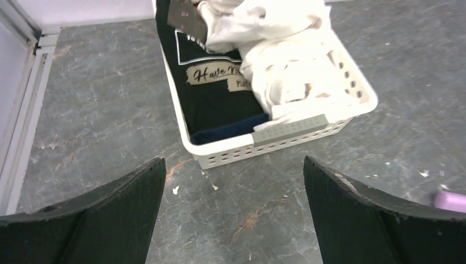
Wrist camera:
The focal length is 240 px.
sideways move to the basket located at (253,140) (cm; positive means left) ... -1.8
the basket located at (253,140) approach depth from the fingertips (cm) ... 5.7
